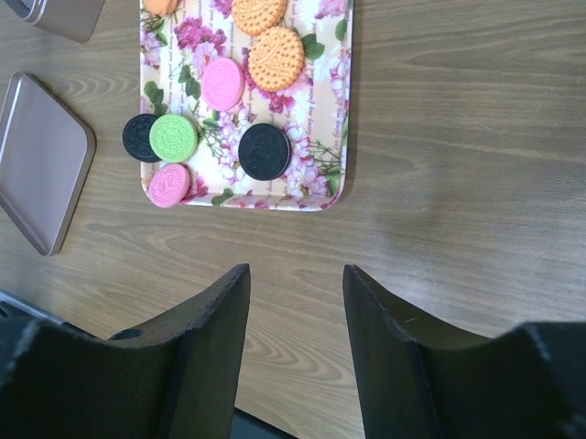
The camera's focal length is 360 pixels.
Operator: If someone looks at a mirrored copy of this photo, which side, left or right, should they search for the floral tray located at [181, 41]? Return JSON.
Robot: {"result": "right"}
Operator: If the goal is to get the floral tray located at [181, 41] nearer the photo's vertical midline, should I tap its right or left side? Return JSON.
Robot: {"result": "left"}
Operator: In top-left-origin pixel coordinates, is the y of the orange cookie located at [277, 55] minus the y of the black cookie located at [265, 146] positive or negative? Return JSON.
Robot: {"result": "negative"}
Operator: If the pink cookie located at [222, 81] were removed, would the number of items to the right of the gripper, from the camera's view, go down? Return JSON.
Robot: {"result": "no"}
